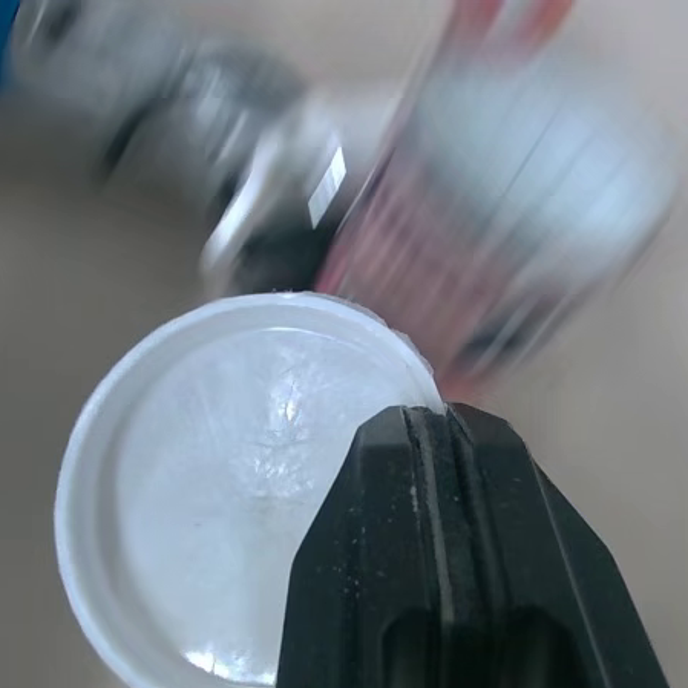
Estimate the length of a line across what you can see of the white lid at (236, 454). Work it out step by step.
Actual size ≈ 6.7 cm
Endpoints: (117, 673), (323, 297)
Apparent size = √((323 − 117)² + (673 − 297)²) = 429 px
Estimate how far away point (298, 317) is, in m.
0.104
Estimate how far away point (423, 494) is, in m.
0.067
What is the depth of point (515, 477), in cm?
6.9
